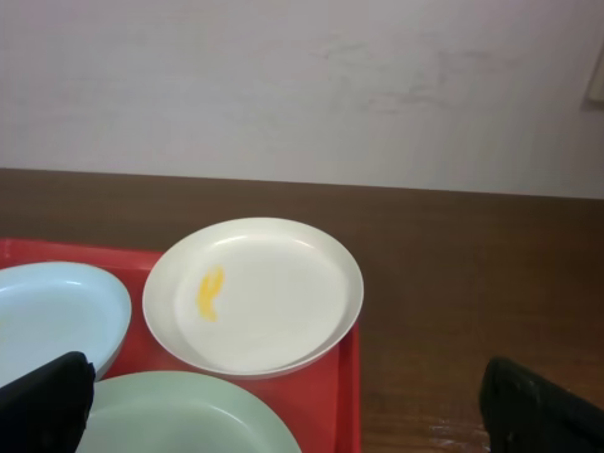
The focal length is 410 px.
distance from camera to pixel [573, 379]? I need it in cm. About 31.6 centimeters.
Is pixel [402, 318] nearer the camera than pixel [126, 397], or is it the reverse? Pixel [126, 397].
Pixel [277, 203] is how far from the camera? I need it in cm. About 56.5 centimeters.
